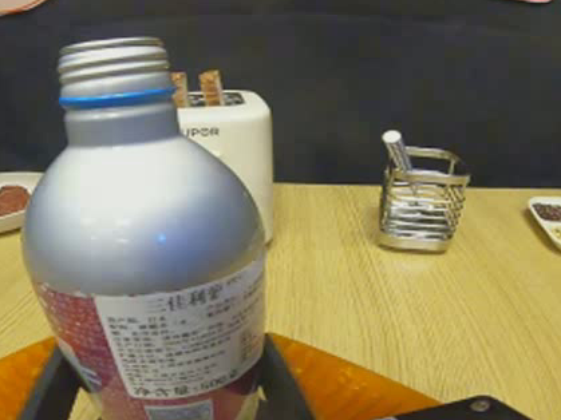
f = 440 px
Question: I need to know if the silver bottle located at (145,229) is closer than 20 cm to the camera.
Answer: yes

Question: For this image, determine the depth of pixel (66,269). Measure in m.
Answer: approximately 0.090 m

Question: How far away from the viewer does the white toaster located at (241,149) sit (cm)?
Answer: approximately 40.7 cm

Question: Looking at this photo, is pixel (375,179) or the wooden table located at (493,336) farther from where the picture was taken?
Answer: pixel (375,179)

